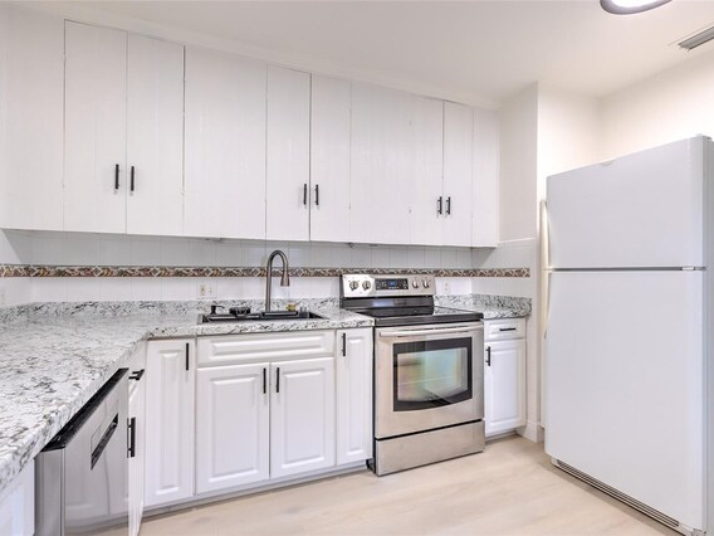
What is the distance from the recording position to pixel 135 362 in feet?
5.41

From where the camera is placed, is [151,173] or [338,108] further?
[338,108]

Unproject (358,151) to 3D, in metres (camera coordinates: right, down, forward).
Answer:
(0.01, -0.78, 2.62)

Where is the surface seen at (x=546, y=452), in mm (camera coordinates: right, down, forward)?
(1151, 1120, 2373)

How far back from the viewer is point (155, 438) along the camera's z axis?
1.84 meters

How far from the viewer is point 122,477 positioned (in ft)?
4.14

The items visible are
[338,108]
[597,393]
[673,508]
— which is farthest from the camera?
[338,108]

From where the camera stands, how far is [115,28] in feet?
6.81

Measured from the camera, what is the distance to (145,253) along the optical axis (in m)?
2.40

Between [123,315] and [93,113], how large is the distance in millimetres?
1103

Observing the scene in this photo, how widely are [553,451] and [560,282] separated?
3.29 ft

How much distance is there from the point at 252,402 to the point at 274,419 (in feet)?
0.52

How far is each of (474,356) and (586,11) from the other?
6.58 ft

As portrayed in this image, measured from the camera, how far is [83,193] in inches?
79.8

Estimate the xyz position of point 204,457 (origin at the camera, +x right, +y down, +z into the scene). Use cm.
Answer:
(-75, 93, 193)

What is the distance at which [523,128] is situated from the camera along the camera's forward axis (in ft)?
9.48

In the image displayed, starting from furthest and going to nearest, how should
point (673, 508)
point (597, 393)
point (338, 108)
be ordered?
point (338, 108), point (597, 393), point (673, 508)

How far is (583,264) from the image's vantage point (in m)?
2.14

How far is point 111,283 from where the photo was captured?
2319mm

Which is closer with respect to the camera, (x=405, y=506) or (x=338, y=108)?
(x=405, y=506)

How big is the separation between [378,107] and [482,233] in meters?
1.22

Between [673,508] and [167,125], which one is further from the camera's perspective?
[167,125]

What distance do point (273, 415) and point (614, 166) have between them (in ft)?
7.15
